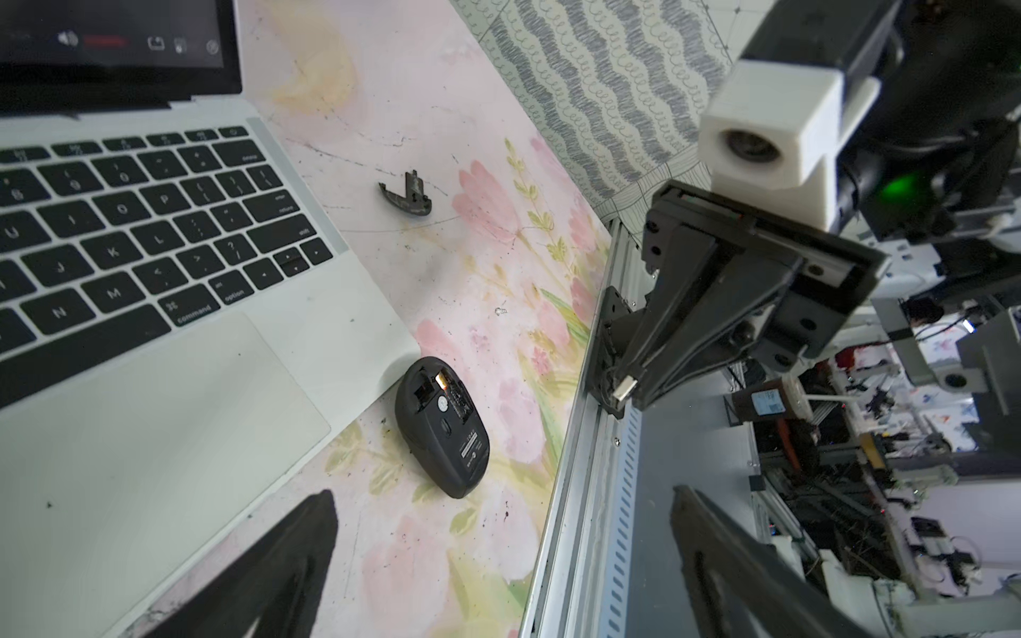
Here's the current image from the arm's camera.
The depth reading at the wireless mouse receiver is 16.7 centimetres.
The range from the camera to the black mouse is 24.2 centimetres.
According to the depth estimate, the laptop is 17.0 centimetres from the camera.
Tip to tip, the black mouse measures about 9.2 centimetres.
